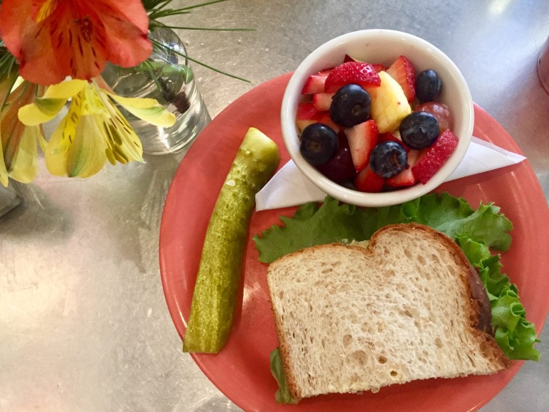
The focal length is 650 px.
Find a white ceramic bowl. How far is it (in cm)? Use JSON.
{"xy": [383, 55], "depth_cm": 35.7}
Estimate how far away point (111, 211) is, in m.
0.44
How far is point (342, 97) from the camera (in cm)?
32.3
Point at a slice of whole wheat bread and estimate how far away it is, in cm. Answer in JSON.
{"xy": [381, 314], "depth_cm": 35.1}
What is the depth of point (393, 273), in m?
0.36
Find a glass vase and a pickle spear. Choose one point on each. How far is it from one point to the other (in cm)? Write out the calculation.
Glass vase: pixel (165, 90), depth ≈ 35.4 cm
Pickle spear: pixel (227, 244), depth ≈ 37.1 cm
Offset in the image plane ≈ 9.0 cm
Depth offset = 37.1 - 35.4 = 1.7 cm
Total distance = √(offset in the image plane² + depth offset²) = √(9.0² + 1.7²) = 9.2 cm
